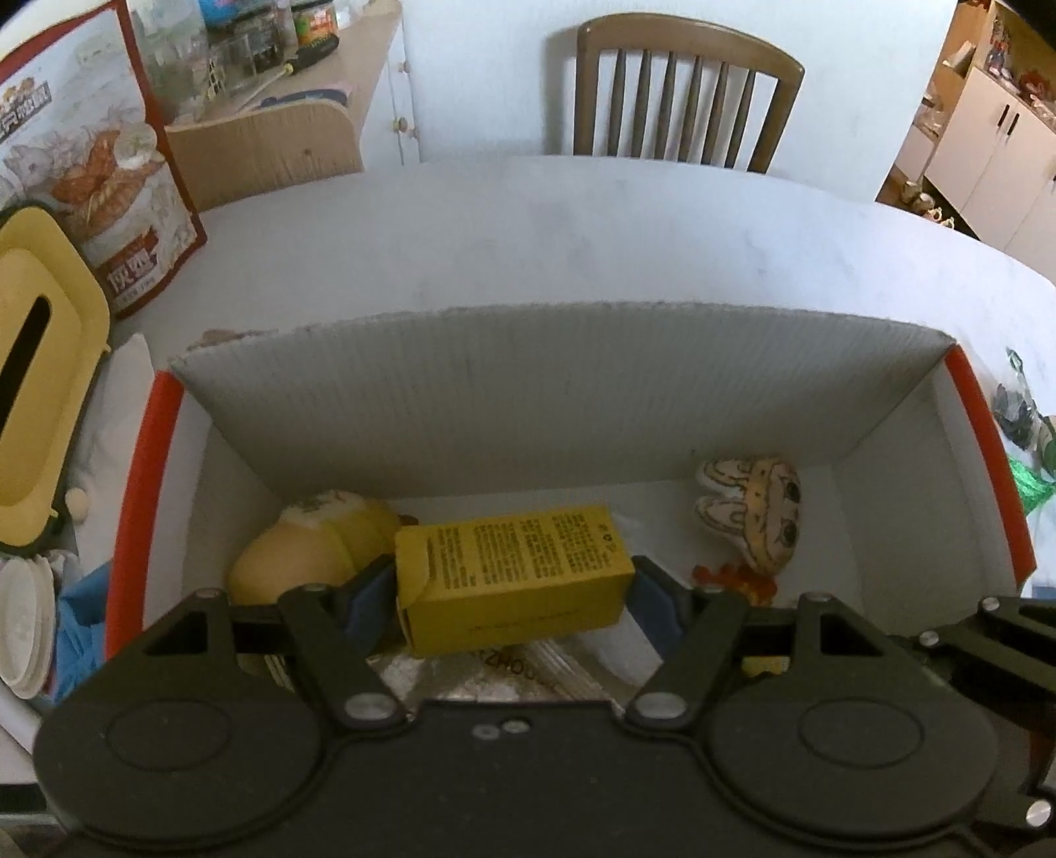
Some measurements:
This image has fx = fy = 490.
longest dimension the yellow box seen at (507, 579)
A: 1.9cm B: 6.0cm C: 3.4cm D: 1.0cm
B

